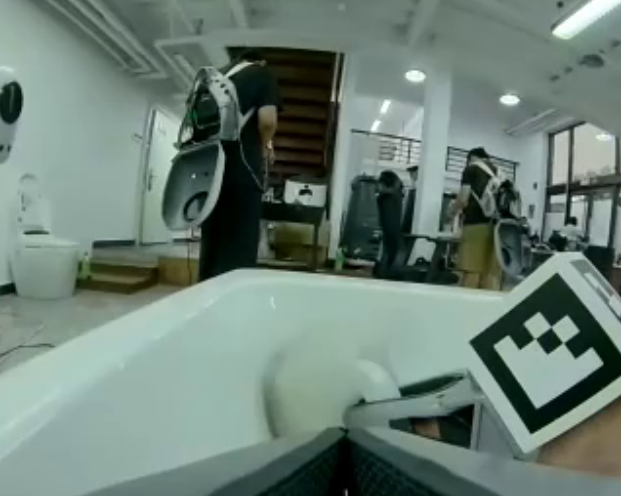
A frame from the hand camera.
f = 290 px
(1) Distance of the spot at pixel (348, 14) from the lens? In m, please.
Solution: Estimated at 2.498 metres.
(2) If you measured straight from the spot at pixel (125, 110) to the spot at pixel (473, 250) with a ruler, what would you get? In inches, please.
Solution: It's about 158.8 inches.
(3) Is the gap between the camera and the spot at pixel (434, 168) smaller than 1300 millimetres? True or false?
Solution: False
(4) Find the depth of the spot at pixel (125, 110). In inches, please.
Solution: Approximately 124.7 inches.
